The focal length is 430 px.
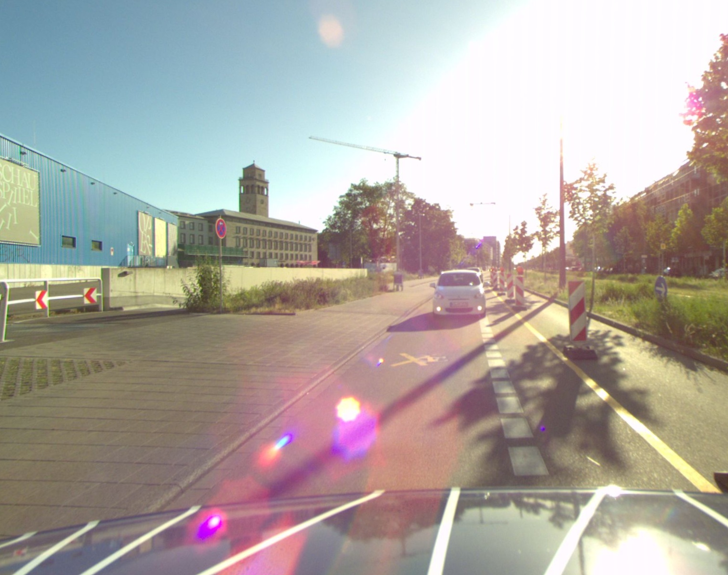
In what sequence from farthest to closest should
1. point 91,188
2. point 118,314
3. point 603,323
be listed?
point 91,188
point 118,314
point 603,323

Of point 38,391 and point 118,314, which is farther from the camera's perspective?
point 118,314

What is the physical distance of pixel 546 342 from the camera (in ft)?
28.5

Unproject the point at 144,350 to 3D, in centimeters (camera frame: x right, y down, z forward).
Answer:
(-382, 114, 911)

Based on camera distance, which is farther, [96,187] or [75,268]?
[96,187]

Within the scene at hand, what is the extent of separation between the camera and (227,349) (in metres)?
9.10

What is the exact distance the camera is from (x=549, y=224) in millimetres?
26790

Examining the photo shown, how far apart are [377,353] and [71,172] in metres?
32.9

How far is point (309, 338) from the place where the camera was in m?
10.3

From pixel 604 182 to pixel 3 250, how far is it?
2977 cm

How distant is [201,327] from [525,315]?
943cm

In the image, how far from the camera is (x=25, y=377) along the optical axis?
737 cm

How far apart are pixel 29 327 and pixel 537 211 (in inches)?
969

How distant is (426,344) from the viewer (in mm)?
9556

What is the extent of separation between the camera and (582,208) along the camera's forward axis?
16314 mm

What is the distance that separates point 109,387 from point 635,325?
9.97m

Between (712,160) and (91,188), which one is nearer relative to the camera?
(712,160)

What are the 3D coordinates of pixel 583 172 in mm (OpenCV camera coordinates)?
(8714, -4541, 15472)

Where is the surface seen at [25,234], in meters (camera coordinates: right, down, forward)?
(-17.96, -3.06, 28.73)

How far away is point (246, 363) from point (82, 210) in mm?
33291

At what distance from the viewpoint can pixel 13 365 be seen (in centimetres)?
816

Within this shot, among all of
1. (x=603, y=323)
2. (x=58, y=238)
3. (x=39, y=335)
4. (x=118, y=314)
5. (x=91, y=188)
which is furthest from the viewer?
(x=91, y=188)

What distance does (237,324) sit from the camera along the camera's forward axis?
490 inches
